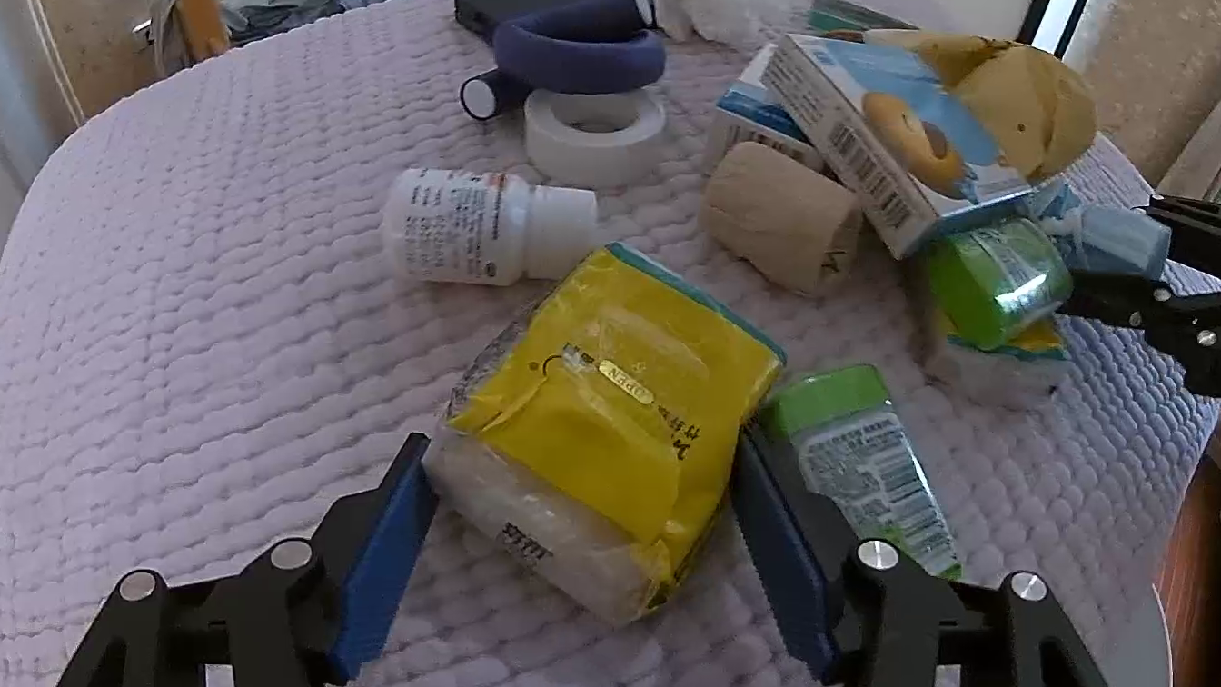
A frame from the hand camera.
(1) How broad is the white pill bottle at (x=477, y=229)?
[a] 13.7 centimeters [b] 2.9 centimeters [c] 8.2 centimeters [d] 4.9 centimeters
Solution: b
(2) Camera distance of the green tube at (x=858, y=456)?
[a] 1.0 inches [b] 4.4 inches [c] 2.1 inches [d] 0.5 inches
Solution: b
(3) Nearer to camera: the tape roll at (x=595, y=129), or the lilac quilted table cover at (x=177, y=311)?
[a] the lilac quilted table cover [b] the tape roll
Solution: a
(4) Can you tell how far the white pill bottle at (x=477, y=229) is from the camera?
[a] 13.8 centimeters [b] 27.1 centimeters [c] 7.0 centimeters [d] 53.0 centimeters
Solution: a
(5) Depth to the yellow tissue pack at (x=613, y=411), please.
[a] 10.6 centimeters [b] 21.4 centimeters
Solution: a
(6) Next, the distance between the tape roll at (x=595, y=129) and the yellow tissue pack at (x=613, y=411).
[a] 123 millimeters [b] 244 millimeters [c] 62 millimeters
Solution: a
